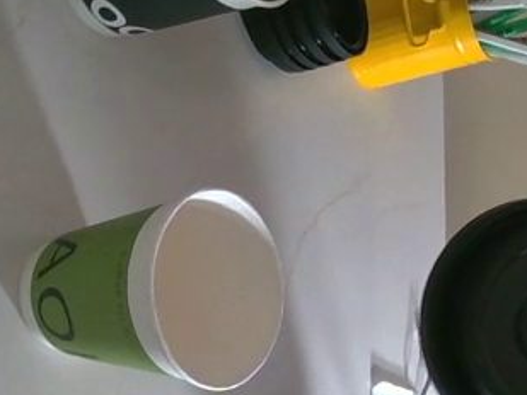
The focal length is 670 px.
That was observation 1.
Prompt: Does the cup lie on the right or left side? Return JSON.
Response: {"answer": "left"}

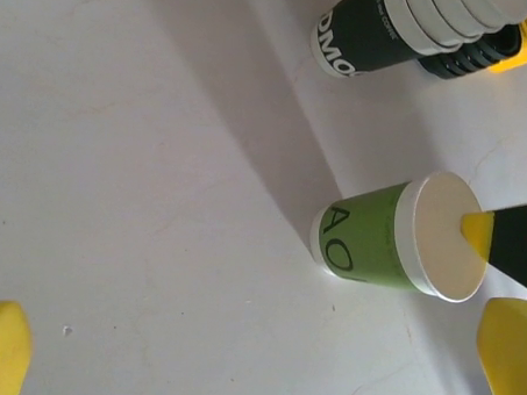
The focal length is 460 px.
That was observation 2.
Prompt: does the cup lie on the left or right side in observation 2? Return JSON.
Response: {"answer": "right"}

